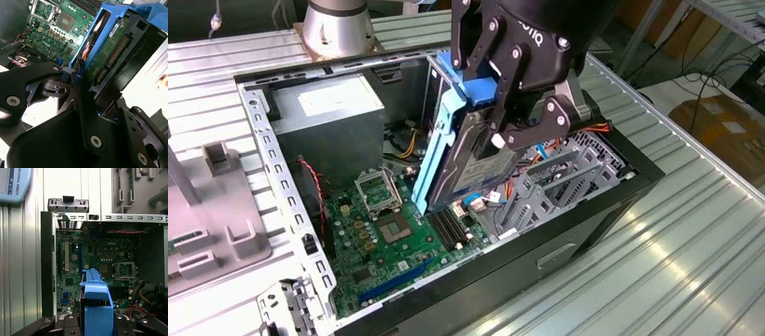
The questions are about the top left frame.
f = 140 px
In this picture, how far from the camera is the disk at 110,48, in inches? 4.3
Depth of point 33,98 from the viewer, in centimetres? 10.0
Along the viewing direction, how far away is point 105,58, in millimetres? 113
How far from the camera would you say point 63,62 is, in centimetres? 43.2
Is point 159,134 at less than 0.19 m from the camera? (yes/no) Yes
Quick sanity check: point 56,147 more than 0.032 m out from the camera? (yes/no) Yes
